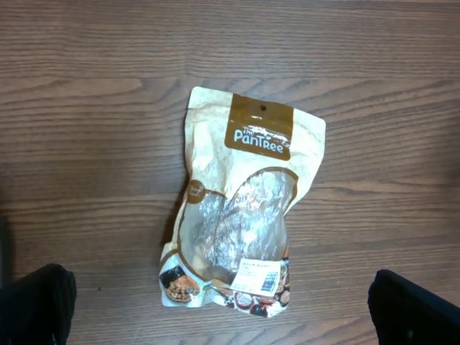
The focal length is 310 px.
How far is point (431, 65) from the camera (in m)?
0.379
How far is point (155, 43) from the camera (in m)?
0.328
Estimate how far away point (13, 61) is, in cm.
30.8
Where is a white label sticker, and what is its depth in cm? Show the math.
Location: (258, 277)
Edge pixels: (253, 293), (258, 260)
Apparent span = sqrt((258 - 253)^2 + (293 - 260)^2) = 33 px
Actual span ≈ 3.5 cm
Distance from the camera = focal length * actual span / apparent span = 310 * 3.5 / 33 = 32.9 cm
